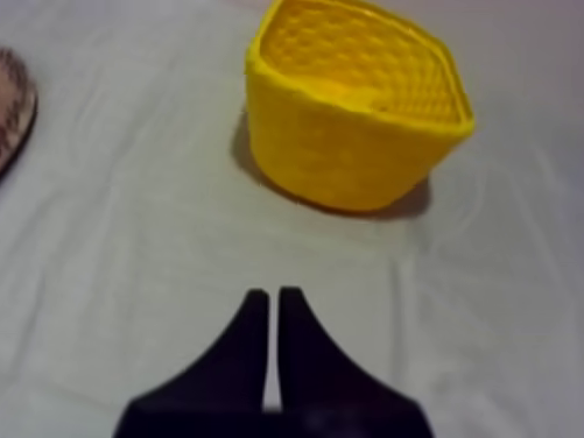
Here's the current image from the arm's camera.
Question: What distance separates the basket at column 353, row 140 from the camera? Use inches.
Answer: around 11.8 inches

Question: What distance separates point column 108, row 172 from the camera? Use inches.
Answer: around 13.3 inches

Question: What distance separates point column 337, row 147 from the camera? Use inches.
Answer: around 12.1 inches

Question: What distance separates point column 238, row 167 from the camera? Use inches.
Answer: around 14.8 inches

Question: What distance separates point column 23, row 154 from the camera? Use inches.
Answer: around 12.8 inches

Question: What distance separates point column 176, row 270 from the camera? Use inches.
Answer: around 11.7 inches

